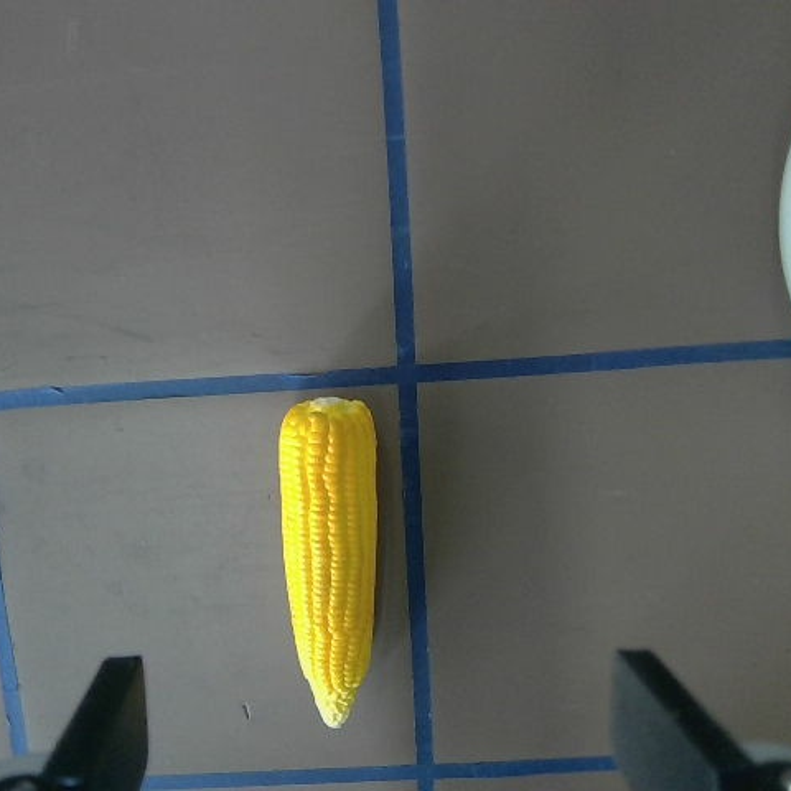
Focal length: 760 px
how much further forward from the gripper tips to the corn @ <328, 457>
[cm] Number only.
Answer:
21.0
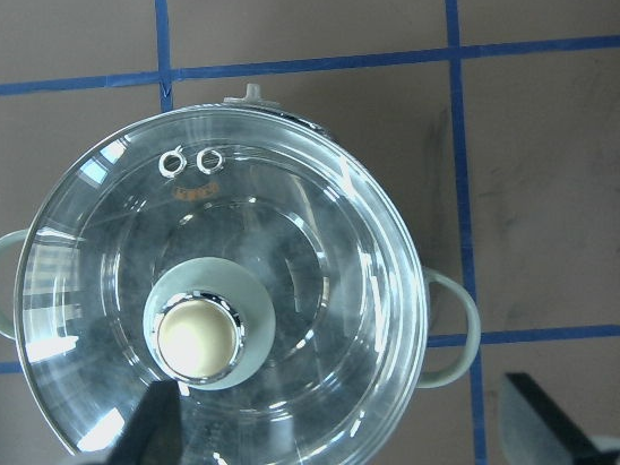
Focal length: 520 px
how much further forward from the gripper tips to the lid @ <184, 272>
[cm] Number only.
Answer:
11.4
